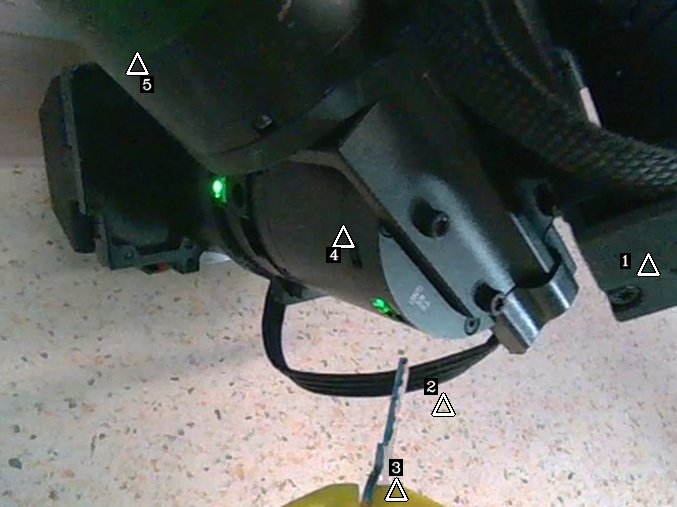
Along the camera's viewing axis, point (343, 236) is 13.3 cm out.
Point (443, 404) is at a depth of 31.2 cm.
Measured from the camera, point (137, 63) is 10.0 cm away.
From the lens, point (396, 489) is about 8.7 cm away.
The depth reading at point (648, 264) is 10.3 cm.
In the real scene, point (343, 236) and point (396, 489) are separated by 5.9 cm, point to point.
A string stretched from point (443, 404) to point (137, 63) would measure 24.9 cm.
